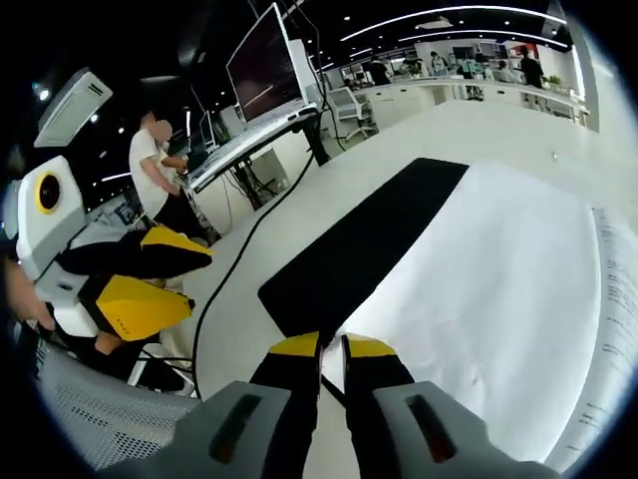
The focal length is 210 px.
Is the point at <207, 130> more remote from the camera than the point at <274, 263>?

yes

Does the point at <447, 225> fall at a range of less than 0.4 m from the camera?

yes

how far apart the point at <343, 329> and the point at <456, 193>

around 0.198 m

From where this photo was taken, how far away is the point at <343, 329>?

around 0.147 m

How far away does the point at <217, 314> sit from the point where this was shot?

around 0.213 m

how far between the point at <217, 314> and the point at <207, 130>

around 1.252 m

